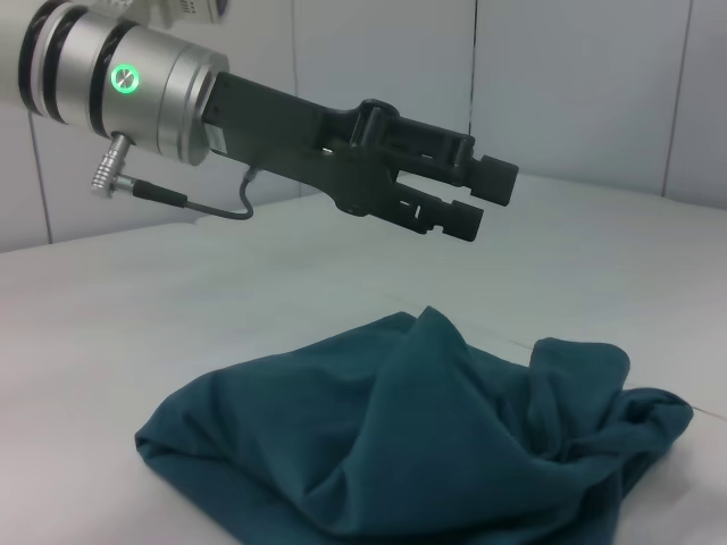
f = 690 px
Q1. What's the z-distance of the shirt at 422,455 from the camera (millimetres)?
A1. Depth: 336 millimetres.

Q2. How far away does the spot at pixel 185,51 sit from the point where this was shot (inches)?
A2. Around 14.3 inches.

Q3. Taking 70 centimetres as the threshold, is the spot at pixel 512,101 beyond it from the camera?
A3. yes

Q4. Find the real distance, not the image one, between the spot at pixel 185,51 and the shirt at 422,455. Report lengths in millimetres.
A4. The distance is about 240 millimetres.

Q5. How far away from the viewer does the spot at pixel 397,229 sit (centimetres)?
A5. Maybe 93.5 centimetres.

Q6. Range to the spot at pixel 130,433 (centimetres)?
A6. That's 45.6 centimetres.

